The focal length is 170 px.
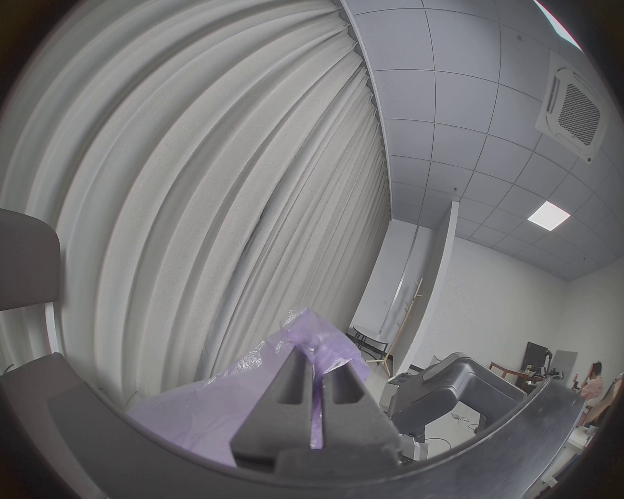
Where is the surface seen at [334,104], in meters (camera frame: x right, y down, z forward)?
(0.150, -1.018, 0.926)

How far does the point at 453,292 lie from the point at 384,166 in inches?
104.33

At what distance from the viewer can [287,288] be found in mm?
1144

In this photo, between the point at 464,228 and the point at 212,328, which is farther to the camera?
the point at 464,228

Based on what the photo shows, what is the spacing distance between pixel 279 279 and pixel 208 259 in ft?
1.522

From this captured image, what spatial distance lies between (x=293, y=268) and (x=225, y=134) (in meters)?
0.864

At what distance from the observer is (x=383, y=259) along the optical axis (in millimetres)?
3475

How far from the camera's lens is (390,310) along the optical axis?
10.108ft

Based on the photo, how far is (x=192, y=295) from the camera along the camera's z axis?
0.635 m

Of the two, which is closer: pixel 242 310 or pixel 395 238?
pixel 242 310

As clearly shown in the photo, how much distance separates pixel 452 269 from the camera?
8.895ft

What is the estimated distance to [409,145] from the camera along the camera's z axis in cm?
169.6

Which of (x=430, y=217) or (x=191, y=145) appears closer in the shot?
(x=191, y=145)

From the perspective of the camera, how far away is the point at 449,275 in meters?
2.701

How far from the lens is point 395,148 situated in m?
1.864

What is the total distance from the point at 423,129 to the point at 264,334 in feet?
8.188

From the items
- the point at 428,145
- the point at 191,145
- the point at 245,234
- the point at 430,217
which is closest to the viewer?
the point at 191,145

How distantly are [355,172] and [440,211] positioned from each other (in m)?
2.147

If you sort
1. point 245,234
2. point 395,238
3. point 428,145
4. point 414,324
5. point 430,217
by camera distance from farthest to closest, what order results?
point 395,238 → point 430,217 → point 414,324 → point 428,145 → point 245,234

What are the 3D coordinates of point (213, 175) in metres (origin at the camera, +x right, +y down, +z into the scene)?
(-0.384, -0.293, 0.560)

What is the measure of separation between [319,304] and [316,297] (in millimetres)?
158

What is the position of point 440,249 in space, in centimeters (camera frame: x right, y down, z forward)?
(207.0, -2.5, 232.4)

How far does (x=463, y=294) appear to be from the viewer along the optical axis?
8.181 ft
